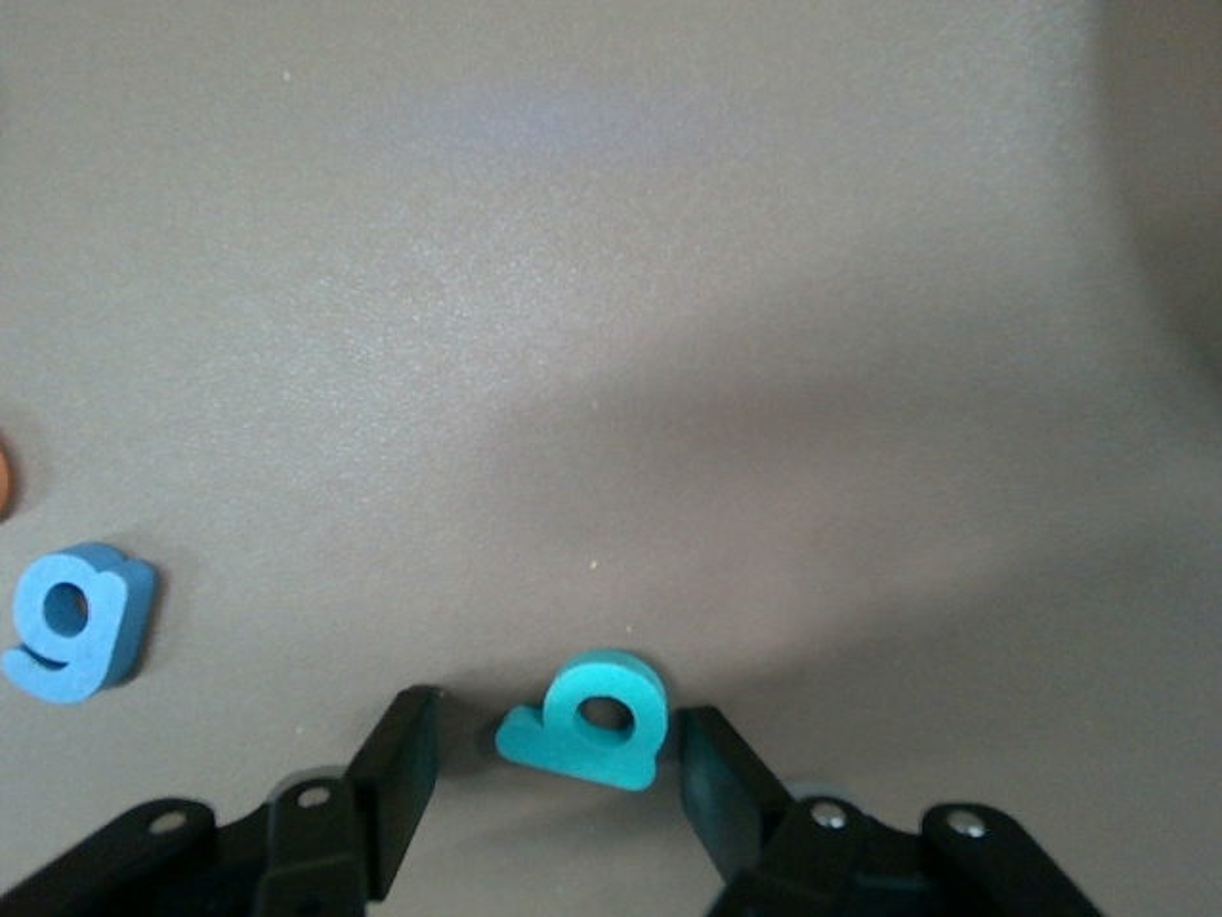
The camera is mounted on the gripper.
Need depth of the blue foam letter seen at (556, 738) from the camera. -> 14.3 centimetres.
